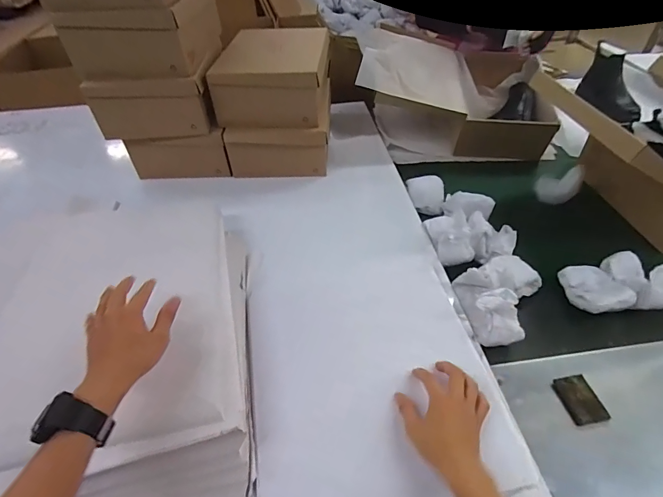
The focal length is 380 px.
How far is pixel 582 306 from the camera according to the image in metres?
0.697

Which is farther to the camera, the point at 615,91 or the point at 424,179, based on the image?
the point at 615,91

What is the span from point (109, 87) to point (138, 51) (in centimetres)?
27.2

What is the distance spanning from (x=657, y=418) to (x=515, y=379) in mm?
200

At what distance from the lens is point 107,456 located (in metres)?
0.453

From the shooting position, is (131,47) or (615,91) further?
(615,91)

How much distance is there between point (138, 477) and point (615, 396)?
692 mm

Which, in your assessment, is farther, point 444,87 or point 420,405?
point 444,87

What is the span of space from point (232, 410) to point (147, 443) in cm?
10.5

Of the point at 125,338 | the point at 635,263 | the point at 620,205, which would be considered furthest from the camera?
the point at 620,205

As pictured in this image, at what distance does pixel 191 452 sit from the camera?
1.561 feet

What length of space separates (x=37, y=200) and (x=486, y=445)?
1.439 metres

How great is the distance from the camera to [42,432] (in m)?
0.363

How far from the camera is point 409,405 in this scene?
528mm

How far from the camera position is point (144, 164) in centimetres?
100.3

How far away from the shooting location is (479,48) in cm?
122.1

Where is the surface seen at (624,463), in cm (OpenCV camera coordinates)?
(41.0, 30.0, 53.0)

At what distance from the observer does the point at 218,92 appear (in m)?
0.876

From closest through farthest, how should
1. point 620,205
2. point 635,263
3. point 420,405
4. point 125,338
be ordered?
point 125,338 → point 420,405 → point 635,263 → point 620,205

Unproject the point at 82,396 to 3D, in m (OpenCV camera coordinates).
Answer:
(-0.265, 0.158, 0.405)

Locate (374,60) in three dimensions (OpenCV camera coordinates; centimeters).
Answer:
(11.1, -48.7, 98.7)

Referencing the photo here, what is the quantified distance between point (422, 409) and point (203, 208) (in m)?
0.755

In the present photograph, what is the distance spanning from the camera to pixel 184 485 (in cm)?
48.4
